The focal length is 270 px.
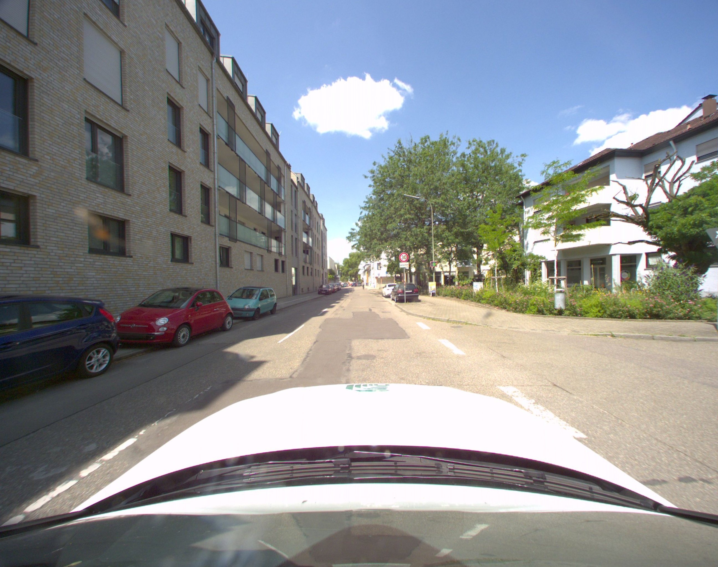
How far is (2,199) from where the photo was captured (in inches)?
301

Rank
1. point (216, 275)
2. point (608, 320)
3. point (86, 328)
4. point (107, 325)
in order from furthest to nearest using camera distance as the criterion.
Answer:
point (216, 275) > point (608, 320) > point (107, 325) > point (86, 328)

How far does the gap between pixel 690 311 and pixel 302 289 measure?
1284 inches

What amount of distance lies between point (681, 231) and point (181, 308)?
15.9 m

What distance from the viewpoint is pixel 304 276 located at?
3583 centimetres

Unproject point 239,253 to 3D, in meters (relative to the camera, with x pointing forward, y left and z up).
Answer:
(17.42, 8.08, 1.82)

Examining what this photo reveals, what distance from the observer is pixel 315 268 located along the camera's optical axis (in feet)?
145

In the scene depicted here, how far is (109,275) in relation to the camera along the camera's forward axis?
8.54m

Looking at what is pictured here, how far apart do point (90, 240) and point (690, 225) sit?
62.3 feet

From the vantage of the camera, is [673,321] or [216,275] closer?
[673,321]

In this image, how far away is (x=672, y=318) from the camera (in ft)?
28.3

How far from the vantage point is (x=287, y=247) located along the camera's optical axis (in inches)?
1106

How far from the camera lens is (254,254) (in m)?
19.8

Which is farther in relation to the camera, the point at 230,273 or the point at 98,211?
the point at 230,273

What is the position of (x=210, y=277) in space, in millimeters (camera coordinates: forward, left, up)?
(14120, 8055, 237)

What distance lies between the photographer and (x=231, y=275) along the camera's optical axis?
644 inches

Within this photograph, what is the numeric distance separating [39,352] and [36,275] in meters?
4.48

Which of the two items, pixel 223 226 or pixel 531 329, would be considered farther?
pixel 223 226

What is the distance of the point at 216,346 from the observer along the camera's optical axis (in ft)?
22.8

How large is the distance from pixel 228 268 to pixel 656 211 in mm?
21414

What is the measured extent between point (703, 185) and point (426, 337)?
11.2m

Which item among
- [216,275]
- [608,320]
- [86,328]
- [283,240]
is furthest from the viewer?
[283,240]

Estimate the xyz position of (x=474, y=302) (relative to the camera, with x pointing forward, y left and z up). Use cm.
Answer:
(1644, -673, -126)
